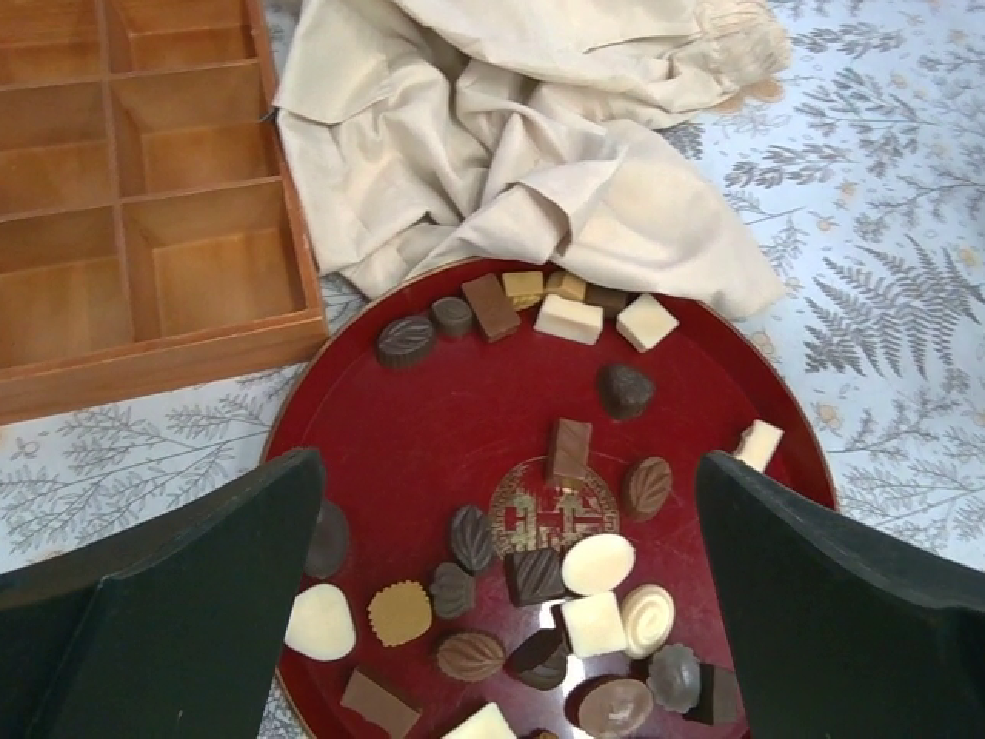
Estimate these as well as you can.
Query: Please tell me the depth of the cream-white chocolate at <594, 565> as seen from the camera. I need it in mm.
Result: 330 mm
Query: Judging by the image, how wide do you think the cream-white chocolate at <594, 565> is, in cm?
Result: 2.7 cm
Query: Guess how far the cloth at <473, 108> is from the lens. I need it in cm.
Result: 39.7 cm
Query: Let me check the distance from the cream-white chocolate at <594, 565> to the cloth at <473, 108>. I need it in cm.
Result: 27.2 cm
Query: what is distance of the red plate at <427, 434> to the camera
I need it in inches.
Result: 14.0 in
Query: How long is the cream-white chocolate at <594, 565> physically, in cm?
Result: 3.9 cm
